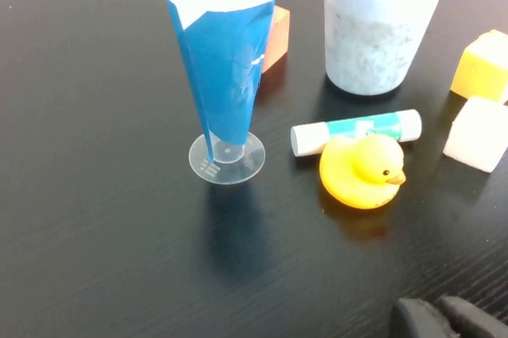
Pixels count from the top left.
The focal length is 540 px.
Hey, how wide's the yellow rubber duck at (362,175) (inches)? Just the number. 2.0
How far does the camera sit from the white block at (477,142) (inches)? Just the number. 13.6
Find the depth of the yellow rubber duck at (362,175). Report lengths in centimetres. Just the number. 32.7
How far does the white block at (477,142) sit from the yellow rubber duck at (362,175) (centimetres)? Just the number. 8.1
